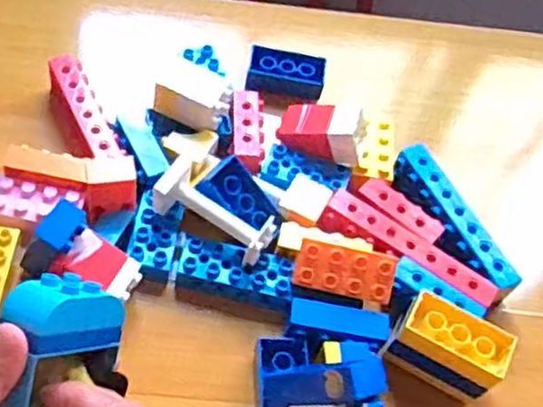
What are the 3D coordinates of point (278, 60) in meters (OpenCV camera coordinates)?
(0.004, -0.118, 0.611)

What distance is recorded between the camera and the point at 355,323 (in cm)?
46.9

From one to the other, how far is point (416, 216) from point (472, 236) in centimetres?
4.1

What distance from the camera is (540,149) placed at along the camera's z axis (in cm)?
65.6

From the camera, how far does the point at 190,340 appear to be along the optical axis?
478mm

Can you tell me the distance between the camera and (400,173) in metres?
0.56

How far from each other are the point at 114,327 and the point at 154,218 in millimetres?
127

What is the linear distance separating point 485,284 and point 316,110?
178 millimetres

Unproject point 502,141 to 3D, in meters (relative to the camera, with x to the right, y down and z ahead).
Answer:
(0.205, -0.054, 0.677)

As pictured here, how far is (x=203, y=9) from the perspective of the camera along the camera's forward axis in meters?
0.68

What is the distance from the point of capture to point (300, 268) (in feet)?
1.55

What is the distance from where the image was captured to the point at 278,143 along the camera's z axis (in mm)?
560

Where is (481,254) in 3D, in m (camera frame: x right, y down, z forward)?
(0.145, 0.037, 0.522)

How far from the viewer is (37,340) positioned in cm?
34.3

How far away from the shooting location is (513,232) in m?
0.64

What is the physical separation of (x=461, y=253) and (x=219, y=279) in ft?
0.56

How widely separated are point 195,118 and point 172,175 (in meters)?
0.07
